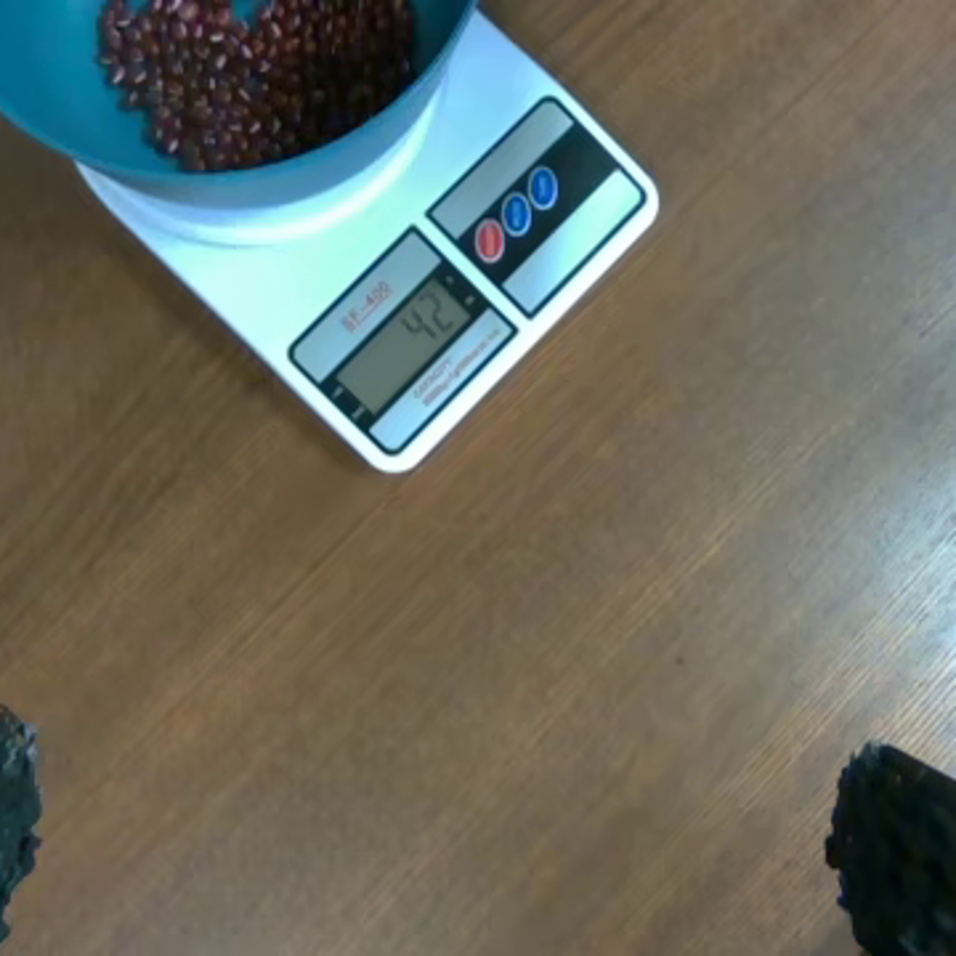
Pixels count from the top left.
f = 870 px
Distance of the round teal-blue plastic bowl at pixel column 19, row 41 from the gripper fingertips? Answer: 28.7cm
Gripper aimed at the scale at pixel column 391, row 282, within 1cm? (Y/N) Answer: N
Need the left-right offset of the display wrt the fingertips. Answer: 0.6cm left
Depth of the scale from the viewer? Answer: 31.8cm
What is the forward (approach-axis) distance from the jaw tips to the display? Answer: 24.3cm
